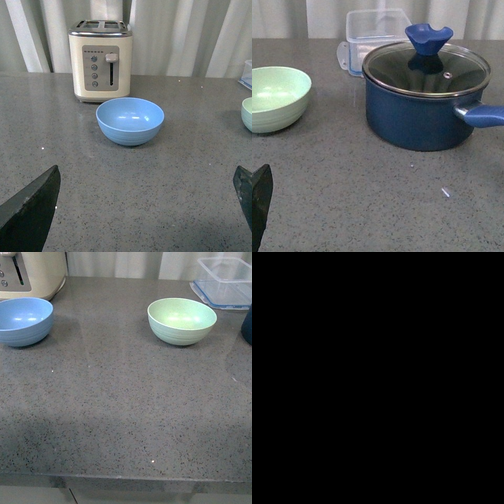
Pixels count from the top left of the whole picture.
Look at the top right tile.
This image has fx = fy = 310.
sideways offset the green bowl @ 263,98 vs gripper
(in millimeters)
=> 175 to the left
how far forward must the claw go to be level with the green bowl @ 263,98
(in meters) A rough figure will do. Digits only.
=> 0.35
